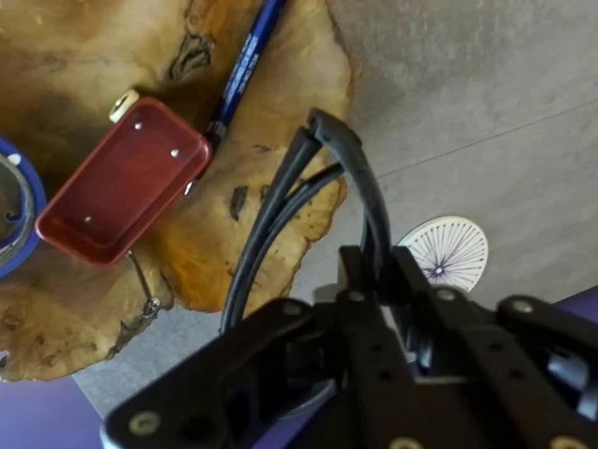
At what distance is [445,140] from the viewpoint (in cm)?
36.0

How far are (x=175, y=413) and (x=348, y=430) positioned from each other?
0.032 meters

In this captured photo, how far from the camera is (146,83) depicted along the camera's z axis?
257 millimetres

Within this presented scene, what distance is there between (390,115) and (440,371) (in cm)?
25.3

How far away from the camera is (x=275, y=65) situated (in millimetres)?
268

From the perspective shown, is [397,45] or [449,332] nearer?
[449,332]

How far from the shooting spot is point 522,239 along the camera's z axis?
1.442 feet

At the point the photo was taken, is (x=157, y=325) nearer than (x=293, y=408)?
No

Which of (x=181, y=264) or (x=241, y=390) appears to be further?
(x=181, y=264)

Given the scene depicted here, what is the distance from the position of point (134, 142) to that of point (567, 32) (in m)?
0.322

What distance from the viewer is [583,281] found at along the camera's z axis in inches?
19.64

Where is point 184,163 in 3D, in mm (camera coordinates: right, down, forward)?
(-67, -36, 268)

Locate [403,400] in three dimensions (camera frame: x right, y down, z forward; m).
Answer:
(0.018, 0.031, 0.080)

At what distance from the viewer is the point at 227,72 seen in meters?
0.268

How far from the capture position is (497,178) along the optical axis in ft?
1.296

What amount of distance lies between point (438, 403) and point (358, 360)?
17 mm

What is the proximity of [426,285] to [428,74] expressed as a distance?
0.237m

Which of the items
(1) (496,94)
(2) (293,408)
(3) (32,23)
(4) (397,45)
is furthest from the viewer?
(1) (496,94)

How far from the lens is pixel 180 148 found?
26.3 cm

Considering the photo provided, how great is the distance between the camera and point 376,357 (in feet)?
0.311

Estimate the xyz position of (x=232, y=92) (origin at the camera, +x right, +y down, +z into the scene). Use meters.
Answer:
(-0.039, -0.078, 0.270)

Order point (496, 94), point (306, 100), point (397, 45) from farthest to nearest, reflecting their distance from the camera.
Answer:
point (496, 94), point (397, 45), point (306, 100)

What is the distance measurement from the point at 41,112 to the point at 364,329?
0.242m
